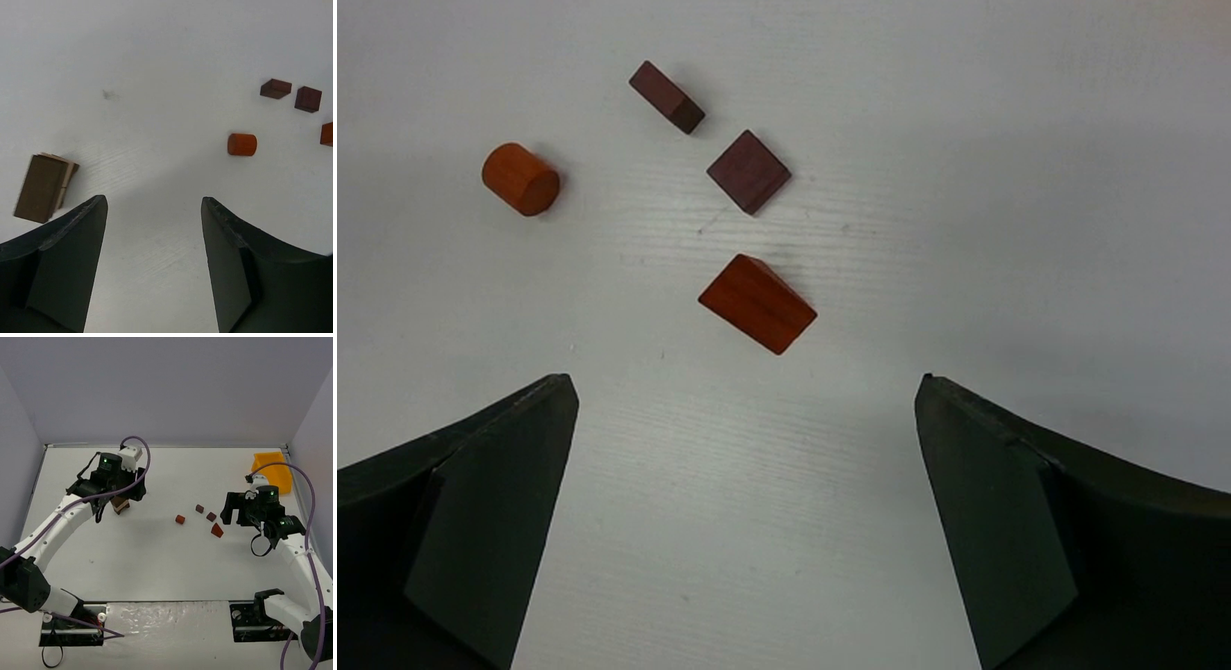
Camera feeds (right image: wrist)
1. Is 490 mm more than the distance from the fingertips to the orange cylinder located at column 520, row 179? True or false?
True
2. How far does the hand need to go straight ahead to be even with the reddish wedge located at column 760, row 303? Report lengths in millimetres. Digits only.
103
3. distance left right from fingers to the reddish wedge located at column 760, row 303? Report lengths in millimetres. Digits only. Positive means right.
8
